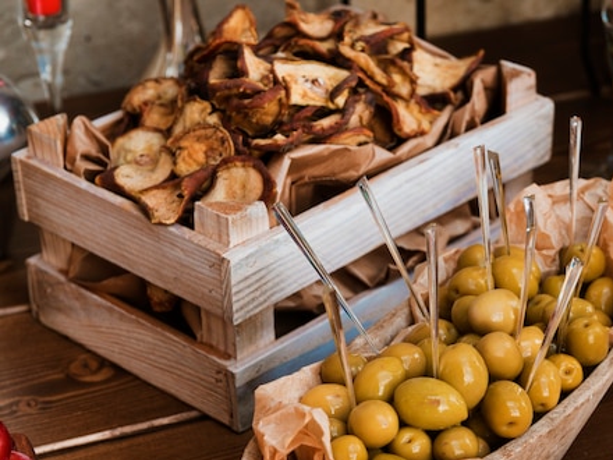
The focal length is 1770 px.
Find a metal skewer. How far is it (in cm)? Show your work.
Position in the image: (433, 293)
Endpoints: (431, 225), (436, 378)
Apparent size = sqrt((436 - 431)^2 + (378 - 225)^2) = 153 px
Physical size ≈ 6.5 cm
Distance = focal length * physical size / apparent size = 1770 * 6.5 / 153 = 75.2 cm
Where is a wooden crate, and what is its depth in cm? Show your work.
Position in the image: (238, 255)
Endpoints: (34, 314), (548, 155)
Apparent size = sqrt((548 - 34)^2 + (314 - 155)^2) = 538 px
Physical size ≈ 27.1 cm
Distance = focal length * physical size / apparent size = 1770 * 27.1 / 538 = 89.2 cm
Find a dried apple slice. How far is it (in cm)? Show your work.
Position in the image: (137, 174)
Endpoints: (99, 186), (172, 163)
Apparent size = sqrt((172 - 99)^2 + (186 - 163)^2) = 77 px
Physical size ≈ 3.8 cm
Distance = focal length * physical size / apparent size = 1770 * 3.8 / 77 = 87.4 cm
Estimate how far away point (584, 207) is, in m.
0.902
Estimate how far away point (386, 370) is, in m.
0.766
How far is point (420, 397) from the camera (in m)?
0.748
